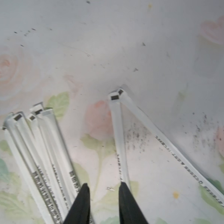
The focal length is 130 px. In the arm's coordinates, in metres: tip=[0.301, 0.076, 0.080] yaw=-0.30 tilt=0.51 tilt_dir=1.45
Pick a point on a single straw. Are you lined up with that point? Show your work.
Single straw: at (120, 145)
Spot straight below the gripper: (106, 159)
Error right in the image ≈ 0.017 m
Error up in the image ≈ 0.018 m
Image right, in the arm's axes = (cos(yaw), sin(yaw)) = (cos(-0.30), sin(-0.30)) = (0.955, -0.296)
Image up, in the arm's axes = (-sin(yaw), cos(yaw)) = (0.296, 0.955)
Move = error right * image right + error up * image up = 0.017 * (0.955, -0.296) + 0.018 * (0.296, 0.955) = (0.022, 0.012) m
New position = tip + move = (0.301, 0.076) + (0.022, 0.012) = (0.323, 0.088) m
Distance to move = sqrt(0.022^2 + 0.012^2) = 0.025 m
Lined up (within 0.02 m)? 0.025 >= 0.02, so no
